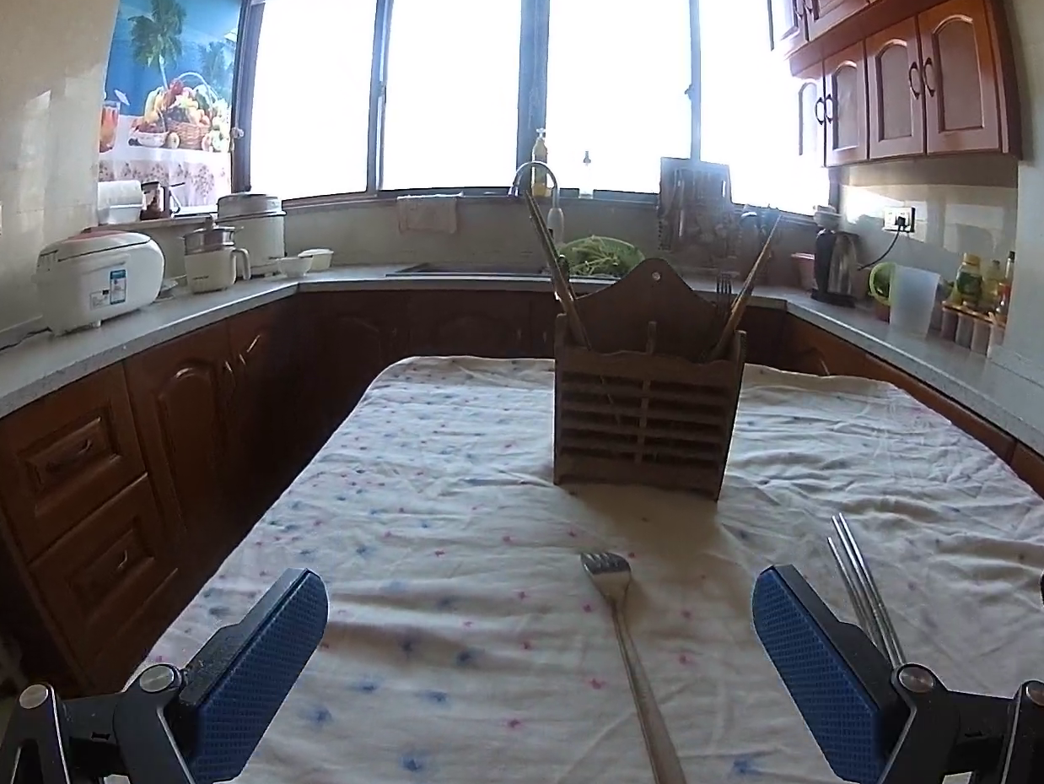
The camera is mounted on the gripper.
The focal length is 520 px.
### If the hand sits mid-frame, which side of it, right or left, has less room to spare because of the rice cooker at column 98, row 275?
Left.

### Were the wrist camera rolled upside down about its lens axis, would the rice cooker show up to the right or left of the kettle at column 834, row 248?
Right.

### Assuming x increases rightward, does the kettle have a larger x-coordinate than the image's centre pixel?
Yes.

